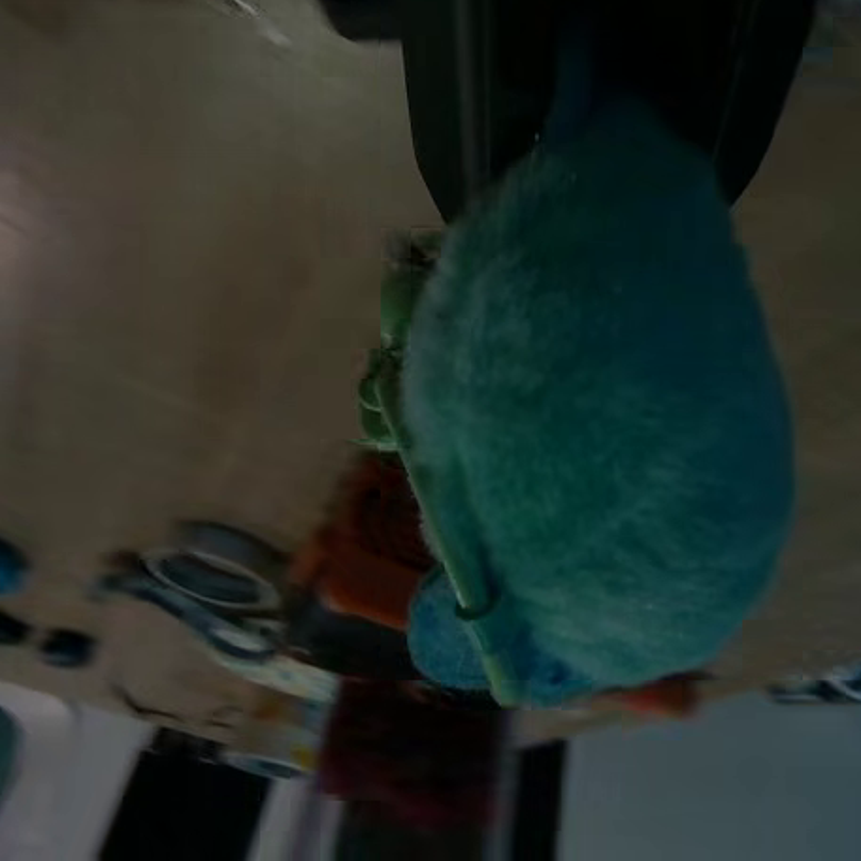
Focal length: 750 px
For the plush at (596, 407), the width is 3.6 centimetres.
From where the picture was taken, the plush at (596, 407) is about 6.3 centimetres away.
